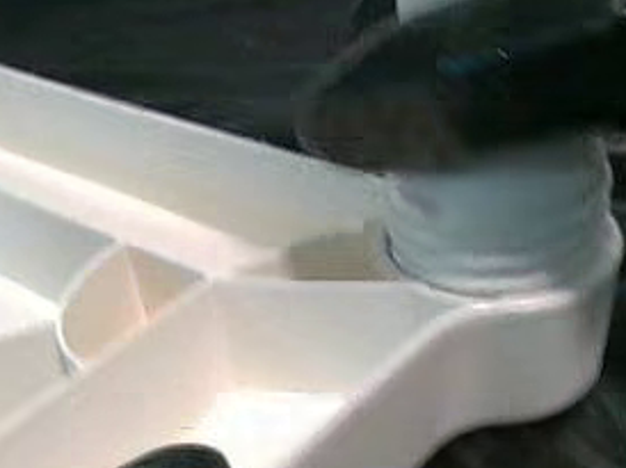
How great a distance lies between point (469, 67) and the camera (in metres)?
0.136

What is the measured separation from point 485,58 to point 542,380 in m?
0.060

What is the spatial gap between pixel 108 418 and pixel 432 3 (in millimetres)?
84

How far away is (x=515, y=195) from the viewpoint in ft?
0.490

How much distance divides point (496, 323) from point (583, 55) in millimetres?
46

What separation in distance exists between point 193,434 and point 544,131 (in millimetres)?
82

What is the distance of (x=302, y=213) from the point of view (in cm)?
20.9

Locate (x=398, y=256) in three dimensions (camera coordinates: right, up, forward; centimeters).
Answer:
(1.6, -0.4, 16.6)

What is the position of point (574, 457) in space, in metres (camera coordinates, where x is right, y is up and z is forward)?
(0.047, -0.040, 0.161)

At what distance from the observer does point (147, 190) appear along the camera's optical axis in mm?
253

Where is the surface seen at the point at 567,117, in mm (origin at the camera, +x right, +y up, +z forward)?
(38, 17, 138)

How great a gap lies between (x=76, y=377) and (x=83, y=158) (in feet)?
0.430

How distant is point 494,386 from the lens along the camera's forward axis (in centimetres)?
16.2

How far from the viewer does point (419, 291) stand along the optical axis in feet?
0.505

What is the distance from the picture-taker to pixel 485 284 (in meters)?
0.155

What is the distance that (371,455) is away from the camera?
0.141m

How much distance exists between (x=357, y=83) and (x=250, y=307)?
0.043m

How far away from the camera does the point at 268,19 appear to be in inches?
15.13
